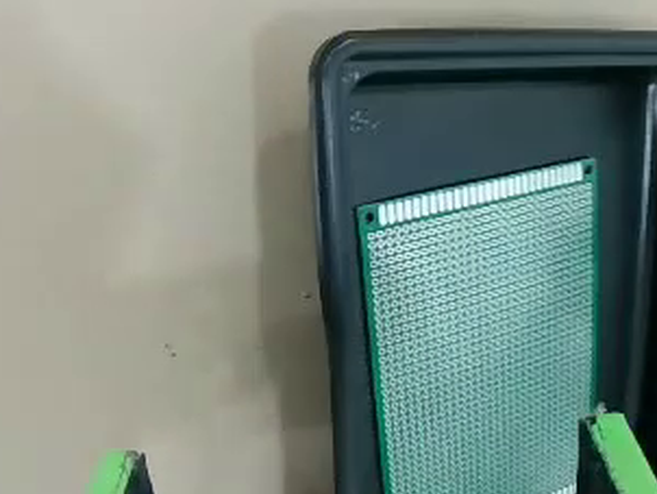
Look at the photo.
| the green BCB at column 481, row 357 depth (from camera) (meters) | 0.218 |
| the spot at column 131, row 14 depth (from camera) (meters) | 0.160 |
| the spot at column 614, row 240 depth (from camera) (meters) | 0.228 |
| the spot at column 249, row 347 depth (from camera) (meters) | 0.190 |
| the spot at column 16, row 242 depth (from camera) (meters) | 0.161 |
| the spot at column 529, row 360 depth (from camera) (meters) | 0.226 |
